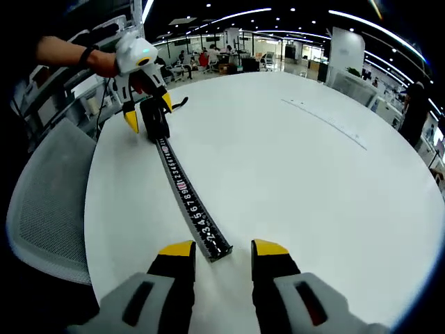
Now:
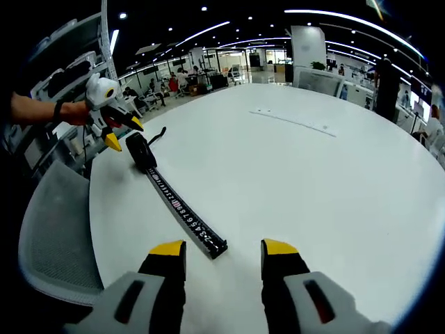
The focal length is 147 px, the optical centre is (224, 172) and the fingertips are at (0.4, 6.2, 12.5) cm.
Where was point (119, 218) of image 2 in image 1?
[118, 190]
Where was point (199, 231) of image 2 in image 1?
[202, 225]
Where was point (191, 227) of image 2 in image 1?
[194, 218]
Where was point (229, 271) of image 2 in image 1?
[229, 275]
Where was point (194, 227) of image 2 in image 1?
[197, 220]
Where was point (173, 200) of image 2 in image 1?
[179, 180]
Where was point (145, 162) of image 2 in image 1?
[157, 131]
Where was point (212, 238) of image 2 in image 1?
[215, 238]
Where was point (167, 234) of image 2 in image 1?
[166, 221]
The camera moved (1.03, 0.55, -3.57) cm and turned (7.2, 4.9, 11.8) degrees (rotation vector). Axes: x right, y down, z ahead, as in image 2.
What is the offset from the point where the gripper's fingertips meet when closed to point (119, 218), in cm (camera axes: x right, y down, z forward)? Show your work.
In image 1: (118, 190)
Lens distortion: too large to triangulate
Depth by eye ≈ 21.7 cm
Right of the camera ≈ -19.9 cm
Down from the camera ≈ 8.8 cm
From the fingertips = (right, down, depth) - fingertips = (-19.9, 8.8, 21.7) - (0.4, 6.2, 12.5) = (-20.3, 2.6, 9.2) cm
Between the fingers? no
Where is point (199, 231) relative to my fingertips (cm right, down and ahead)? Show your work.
In image 1: (202, 225)
Lens distortion: small
Without the rotation = (202, 225) rotated by (-7.2, -4.9, -11.8) degrees = (202, 253)
Shift in y = 253 - 231 = 22 px
Pixels from centre = 253 - 172 = 81 px
Depth = (focal length · move down - pixels from centre · move ahead) / shift = (147 · 0.55 - 81 · (-3.57)) / 22 = (80.85 - (-289.17)) / 22 = 370.02 / 22 = 16.8 cm
Right of the camera ≈ -3.1 cm
Down from the camera ≈ 7.2 cm
From the fingertips = (right, down, depth) - fingertips = (-3.1, 7.2, 16.8) - (0.4, 6.2, 12.5) = (-3.5, 1.0, 4.3) cm
Between the fingers? no
